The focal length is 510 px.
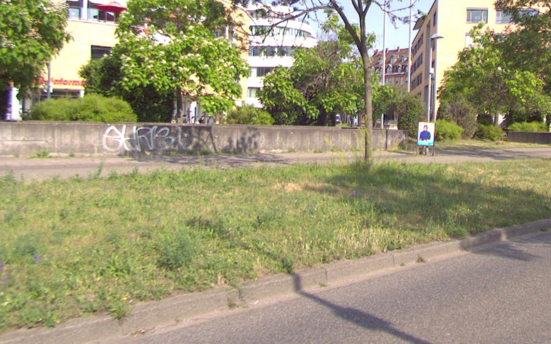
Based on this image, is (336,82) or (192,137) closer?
(192,137)

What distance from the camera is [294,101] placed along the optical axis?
24.2 m

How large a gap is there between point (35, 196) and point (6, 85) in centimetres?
1091

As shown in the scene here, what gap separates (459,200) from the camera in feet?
29.4

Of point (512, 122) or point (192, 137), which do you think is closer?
point (192, 137)

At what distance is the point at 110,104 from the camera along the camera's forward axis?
19086 millimetres

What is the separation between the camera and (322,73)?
2673cm

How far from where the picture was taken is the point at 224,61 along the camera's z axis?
885 inches

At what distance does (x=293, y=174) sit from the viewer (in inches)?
421

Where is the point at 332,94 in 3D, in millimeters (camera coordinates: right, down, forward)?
(2894, -3774, 25104)

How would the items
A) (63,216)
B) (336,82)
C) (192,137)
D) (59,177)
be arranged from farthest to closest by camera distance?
(336,82), (192,137), (59,177), (63,216)

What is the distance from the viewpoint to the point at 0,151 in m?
13.2

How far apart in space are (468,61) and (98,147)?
27376 millimetres

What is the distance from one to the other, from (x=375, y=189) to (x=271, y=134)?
8.40m

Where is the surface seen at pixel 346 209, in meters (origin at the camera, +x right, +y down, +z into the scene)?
(1.12, 0.55, 7.92)

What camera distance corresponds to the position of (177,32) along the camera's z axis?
21.0m

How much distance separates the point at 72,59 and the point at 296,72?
86.0ft

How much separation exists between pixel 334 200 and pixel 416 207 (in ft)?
4.37

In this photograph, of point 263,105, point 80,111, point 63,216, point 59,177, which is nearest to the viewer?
point 63,216

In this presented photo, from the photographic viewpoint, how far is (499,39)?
19004 millimetres

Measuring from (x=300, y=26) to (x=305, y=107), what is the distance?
43.0 feet

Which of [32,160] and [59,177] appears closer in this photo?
[59,177]

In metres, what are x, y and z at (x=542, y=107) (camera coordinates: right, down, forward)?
(19.05, -4.37, 34.33)
